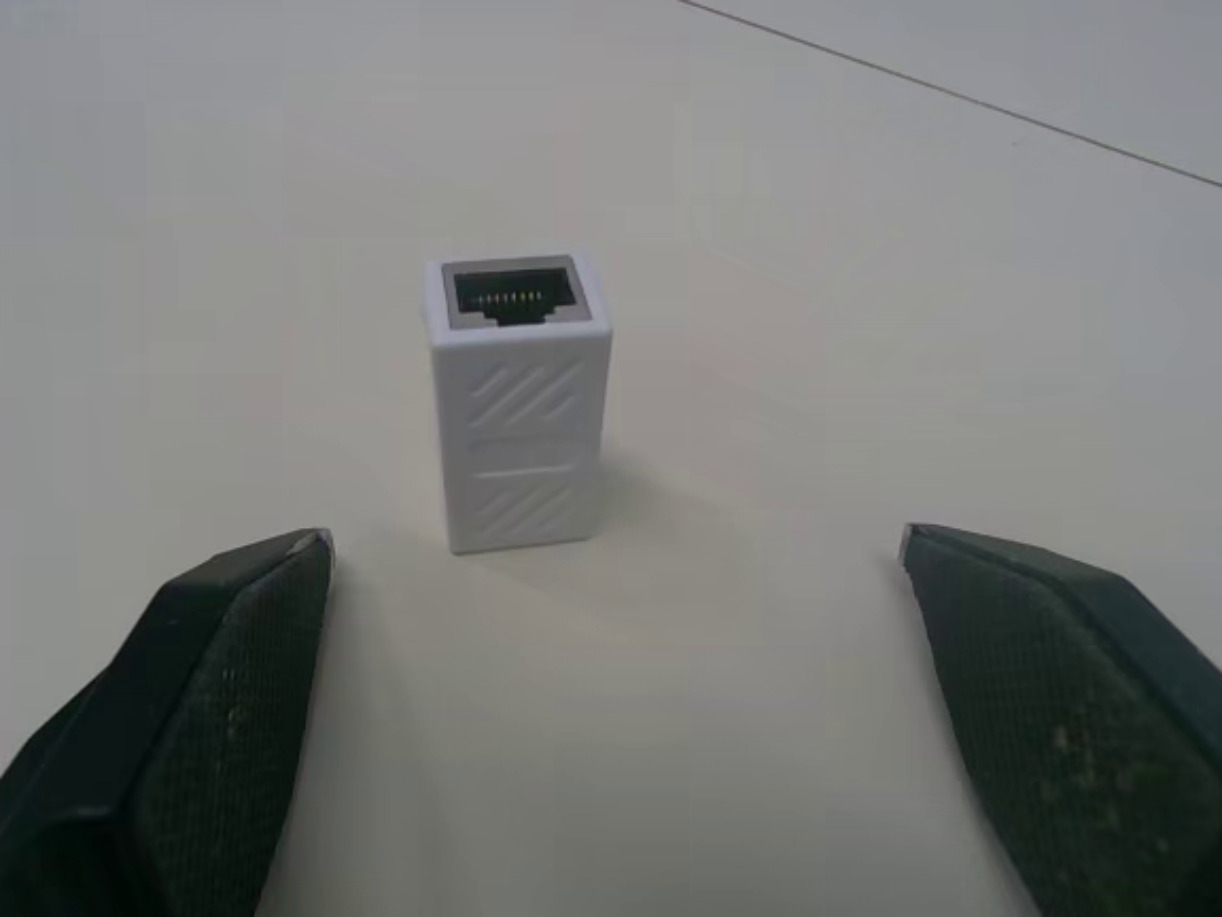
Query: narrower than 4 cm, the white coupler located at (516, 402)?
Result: yes
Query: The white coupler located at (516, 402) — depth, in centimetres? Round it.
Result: It's roughly 9 cm from the lens.
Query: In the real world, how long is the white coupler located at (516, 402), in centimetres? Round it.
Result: Approximately 4 cm.
